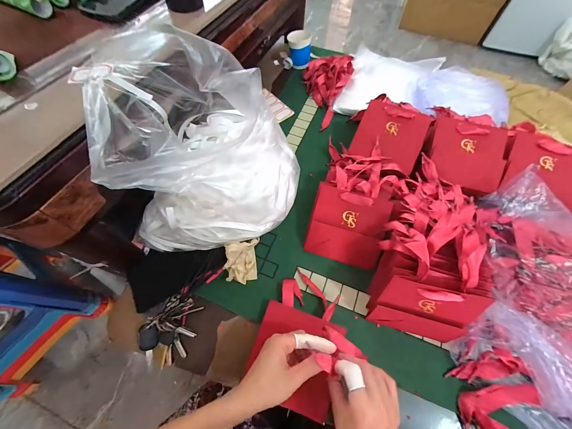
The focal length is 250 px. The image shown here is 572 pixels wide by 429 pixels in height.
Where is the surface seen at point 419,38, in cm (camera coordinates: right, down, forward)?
(93.8, -123.6, 171.8)

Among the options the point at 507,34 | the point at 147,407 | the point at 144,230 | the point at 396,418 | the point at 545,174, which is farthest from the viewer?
the point at 507,34

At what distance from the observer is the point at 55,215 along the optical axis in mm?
309

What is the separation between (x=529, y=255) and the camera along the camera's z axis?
431mm

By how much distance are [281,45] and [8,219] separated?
0.839 metres

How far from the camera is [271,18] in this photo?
61.0 centimetres

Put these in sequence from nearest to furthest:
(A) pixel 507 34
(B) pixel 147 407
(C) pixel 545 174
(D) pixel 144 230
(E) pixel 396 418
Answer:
(E) pixel 396 418
(D) pixel 144 230
(C) pixel 545 174
(B) pixel 147 407
(A) pixel 507 34

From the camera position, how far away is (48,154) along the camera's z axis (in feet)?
0.962

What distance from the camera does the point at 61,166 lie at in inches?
11.92

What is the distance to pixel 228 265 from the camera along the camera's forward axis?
1.468 feet

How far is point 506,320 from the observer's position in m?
0.361

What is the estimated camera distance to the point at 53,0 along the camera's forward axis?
39.7cm

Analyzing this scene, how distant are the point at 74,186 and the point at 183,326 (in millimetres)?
275

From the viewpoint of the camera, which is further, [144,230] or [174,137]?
[144,230]

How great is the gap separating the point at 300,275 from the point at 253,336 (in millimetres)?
135

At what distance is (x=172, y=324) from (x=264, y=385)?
7.96 inches

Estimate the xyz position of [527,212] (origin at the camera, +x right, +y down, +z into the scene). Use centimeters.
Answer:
(41.1, -0.3, 41.7)

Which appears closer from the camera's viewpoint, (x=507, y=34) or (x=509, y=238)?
(x=509, y=238)

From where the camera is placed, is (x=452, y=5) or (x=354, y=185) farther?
(x=452, y=5)

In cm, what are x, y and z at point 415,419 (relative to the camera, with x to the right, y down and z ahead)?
(20.4, 32.4, 38.8)

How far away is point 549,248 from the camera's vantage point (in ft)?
1.362

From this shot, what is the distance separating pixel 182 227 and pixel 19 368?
0.818m

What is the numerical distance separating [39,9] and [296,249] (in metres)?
0.579
